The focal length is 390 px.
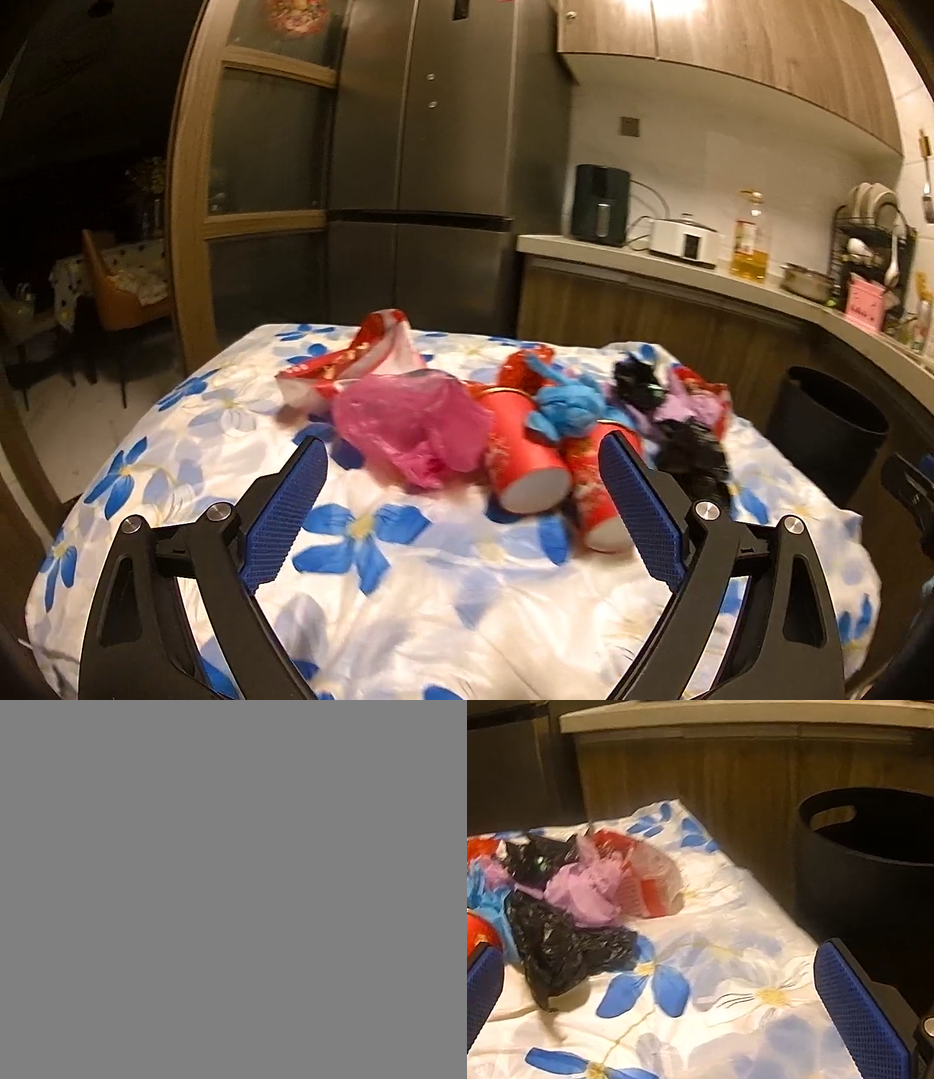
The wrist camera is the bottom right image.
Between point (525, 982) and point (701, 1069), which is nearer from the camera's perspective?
point (701, 1069)

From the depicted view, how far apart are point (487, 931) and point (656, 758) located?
2.594 ft

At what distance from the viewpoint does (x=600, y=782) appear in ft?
3.437

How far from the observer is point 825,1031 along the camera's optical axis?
0.762 ft

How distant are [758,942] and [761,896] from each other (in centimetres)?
7.5

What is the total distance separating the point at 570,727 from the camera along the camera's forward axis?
3.145 ft

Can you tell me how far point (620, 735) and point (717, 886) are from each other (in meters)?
0.713

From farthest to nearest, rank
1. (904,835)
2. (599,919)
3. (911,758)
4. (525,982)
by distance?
(911,758) > (904,835) > (599,919) > (525,982)

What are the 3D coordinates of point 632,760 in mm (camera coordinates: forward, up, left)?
(991, 345, 178)

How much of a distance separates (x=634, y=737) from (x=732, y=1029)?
88.1cm

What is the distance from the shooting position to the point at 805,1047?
0.227 metres

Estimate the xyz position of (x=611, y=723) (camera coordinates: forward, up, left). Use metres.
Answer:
(0.936, 0.432, 0.228)

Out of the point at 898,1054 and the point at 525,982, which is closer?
the point at 898,1054

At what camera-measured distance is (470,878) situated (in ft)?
1.075

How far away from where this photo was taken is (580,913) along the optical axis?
31.8 centimetres

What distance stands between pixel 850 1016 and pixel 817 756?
889 mm

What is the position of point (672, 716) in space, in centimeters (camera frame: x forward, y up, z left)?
(89.4, 42.4, 6.4)

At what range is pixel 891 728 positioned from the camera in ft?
2.616

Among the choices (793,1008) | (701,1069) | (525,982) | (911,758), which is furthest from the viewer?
(911,758)

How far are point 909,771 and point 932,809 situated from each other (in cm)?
50.0

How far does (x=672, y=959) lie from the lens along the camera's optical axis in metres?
0.315

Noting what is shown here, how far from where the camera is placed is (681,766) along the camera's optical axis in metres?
0.971
